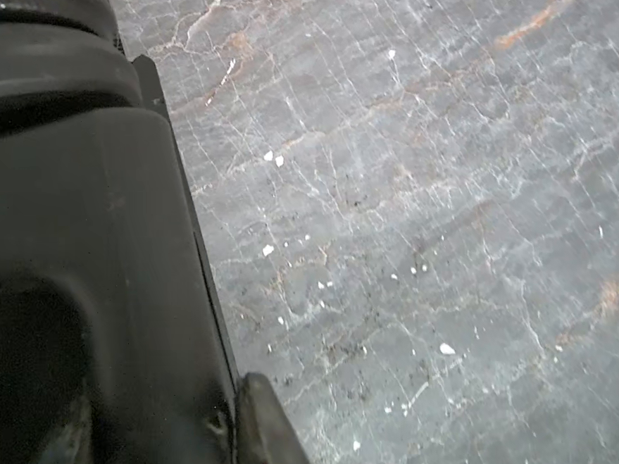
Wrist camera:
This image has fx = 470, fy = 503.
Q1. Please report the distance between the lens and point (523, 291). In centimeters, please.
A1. 36.2 cm

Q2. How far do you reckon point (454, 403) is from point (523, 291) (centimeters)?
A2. 8.2 cm

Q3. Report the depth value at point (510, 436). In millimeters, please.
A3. 352 mm

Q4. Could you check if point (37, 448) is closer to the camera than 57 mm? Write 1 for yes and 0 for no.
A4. 0

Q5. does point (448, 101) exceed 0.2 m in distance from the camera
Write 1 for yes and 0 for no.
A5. 1

